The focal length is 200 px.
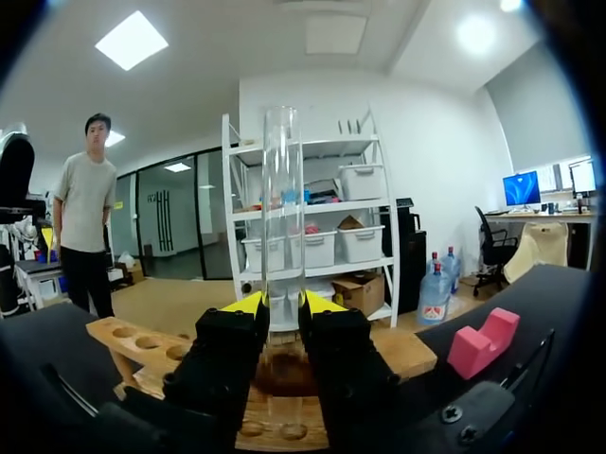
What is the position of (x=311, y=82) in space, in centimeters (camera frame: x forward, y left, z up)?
(175.8, -22.3, 146.5)

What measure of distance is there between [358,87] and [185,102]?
2264 millimetres

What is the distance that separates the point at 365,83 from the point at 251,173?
62.41 inches

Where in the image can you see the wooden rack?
[124,339]

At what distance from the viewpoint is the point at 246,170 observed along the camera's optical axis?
180.3 centimetres

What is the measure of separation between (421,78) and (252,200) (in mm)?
2477

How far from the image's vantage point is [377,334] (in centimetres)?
121.2

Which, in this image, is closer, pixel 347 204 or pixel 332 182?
pixel 347 204

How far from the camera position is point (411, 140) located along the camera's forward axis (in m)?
1.687

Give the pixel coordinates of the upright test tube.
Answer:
(282, 189)

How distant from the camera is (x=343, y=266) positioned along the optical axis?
126.4 cm

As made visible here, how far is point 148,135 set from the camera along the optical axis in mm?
2806

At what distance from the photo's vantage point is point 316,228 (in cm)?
128.6

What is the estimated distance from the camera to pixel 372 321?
55.50 inches

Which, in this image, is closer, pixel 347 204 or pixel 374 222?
pixel 347 204

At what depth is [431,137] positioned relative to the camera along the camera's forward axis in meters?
1.644

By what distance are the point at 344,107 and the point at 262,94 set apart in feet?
2.851

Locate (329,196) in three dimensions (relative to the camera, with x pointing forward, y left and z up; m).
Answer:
(1.520, -0.307, 0.185)

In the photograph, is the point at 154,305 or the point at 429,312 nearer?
the point at 429,312
